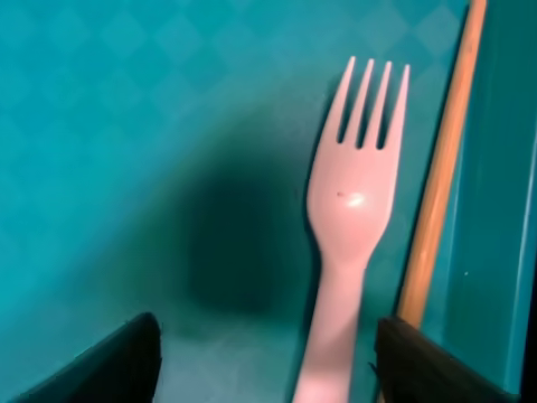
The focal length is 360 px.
Query: I need to point straight at the fork located at (354, 202). How much left/right, how much up/down, in cm? Leave out the unit. Use signs: + is right and up.
Result: [+2.6, +2.6]
Query: Does the TCP fall short of the fork located at (354, 202) after 1 cm along its heading?
Result: yes
